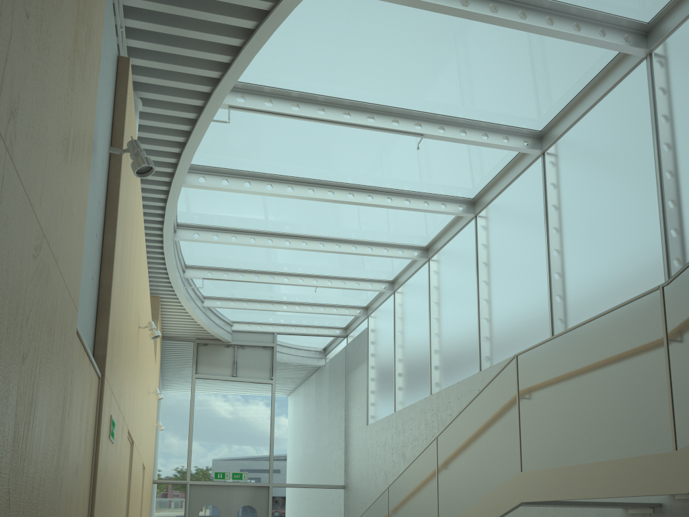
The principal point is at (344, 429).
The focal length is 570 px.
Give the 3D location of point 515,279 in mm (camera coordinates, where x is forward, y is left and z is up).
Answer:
(7798, -2327, 2045)

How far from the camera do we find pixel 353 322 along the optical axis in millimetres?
14847

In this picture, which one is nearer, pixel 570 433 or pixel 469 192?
pixel 570 433

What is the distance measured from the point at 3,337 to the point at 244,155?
699 centimetres

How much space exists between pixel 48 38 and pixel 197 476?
12.7 metres

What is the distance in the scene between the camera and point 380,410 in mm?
12601

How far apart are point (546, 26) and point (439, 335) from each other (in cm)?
509

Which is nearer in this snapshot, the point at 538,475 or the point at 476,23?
the point at 538,475

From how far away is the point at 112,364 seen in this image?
362 cm

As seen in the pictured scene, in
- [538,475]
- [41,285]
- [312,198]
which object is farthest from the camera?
[312,198]

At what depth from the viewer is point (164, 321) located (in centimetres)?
1275

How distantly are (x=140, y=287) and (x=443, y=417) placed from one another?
5.46 meters

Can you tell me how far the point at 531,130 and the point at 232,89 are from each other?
3.71 meters

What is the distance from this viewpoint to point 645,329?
3.54 m

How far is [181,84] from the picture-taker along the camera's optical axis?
5.43 metres

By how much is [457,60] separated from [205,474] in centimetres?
1031

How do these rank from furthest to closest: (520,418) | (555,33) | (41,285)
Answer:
(555,33)
(520,418)
(41,285)

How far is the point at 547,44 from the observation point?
581 cm

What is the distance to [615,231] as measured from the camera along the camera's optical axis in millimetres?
6018

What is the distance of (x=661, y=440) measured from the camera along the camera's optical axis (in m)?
3.38

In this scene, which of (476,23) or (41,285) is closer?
(41,285)

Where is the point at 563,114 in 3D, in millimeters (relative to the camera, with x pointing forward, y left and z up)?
(6916, -2650, 3808)

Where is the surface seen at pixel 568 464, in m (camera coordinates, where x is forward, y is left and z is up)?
(4.16, -1.63, -0.25)
